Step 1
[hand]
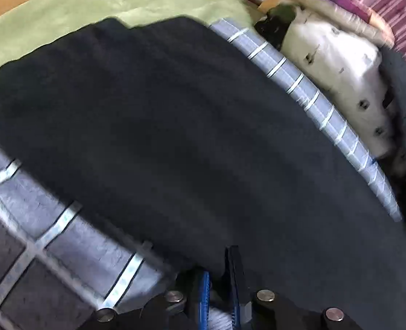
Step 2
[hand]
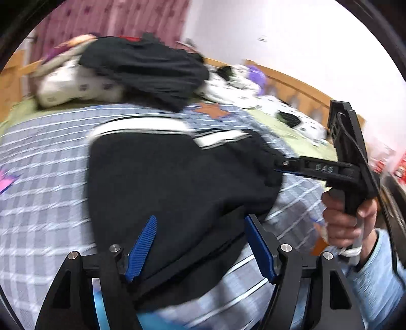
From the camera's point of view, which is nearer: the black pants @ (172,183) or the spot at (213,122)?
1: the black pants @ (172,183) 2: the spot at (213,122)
1
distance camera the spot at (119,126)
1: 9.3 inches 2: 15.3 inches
1
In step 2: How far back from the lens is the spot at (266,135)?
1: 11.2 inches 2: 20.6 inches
2
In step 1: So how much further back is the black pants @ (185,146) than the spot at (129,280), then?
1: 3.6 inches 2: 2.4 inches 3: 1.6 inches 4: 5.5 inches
2
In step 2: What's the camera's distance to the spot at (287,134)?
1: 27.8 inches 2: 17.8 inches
1
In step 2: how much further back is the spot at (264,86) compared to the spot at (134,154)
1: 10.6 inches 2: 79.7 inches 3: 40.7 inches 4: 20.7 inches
3
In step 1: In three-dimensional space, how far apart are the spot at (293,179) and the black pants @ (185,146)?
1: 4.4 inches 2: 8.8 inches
1
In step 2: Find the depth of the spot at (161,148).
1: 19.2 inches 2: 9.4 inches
2
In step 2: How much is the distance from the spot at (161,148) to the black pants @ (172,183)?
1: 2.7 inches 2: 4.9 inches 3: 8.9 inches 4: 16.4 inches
1
